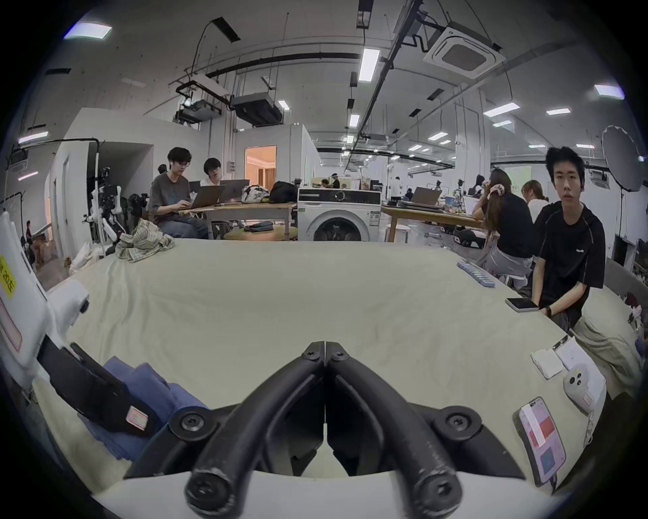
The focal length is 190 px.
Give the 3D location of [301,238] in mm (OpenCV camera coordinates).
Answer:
(-156, -152, 1350)

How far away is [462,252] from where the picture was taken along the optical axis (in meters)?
2.865

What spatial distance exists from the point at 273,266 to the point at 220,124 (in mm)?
6303

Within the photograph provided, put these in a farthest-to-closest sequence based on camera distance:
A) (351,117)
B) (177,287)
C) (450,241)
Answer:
1. (351,117)
2. (450,241)
3. (177,287)

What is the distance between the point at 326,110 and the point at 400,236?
6.978m

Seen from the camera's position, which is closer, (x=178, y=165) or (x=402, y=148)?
(x=178, y=165)

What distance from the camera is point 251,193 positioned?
1.349 metres

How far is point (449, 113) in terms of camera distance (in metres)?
4.322

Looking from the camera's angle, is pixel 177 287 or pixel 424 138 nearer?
pixel 177 287

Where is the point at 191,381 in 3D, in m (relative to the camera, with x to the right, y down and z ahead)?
(-0.197, 0.180, 0.202)

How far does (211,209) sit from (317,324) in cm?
126.8

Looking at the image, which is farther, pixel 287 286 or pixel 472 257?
pixel 472 257

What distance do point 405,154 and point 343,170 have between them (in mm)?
2779

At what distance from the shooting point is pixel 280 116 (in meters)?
4.860

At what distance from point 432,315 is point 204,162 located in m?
6.601

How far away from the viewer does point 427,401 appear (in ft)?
0.634

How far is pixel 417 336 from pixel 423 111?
914.6 cm

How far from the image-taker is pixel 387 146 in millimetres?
6834

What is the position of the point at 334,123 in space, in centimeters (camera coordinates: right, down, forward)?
(44.8, -552.0, 654.5)

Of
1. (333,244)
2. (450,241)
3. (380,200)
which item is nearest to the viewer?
(333,244)

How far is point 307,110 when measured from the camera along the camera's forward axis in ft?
20.320

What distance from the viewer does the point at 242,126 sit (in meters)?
5.085

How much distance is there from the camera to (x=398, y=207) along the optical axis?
4.177 ft
